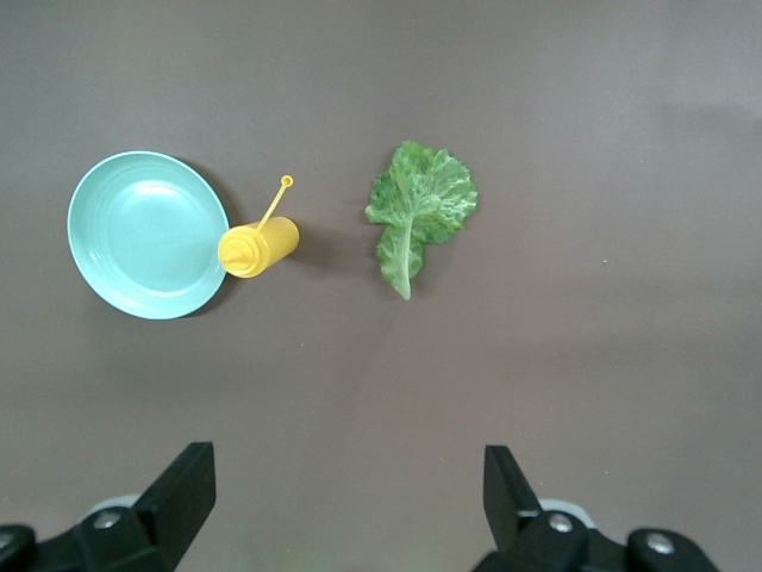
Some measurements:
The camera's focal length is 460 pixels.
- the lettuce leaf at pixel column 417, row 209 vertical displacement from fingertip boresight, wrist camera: 10.6 cm up
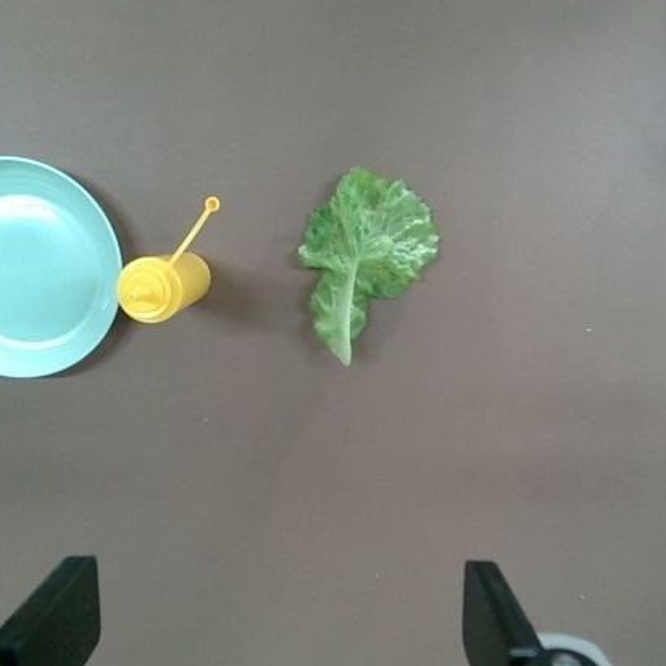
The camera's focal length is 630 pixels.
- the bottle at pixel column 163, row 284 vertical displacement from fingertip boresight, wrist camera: 7.2 cm up
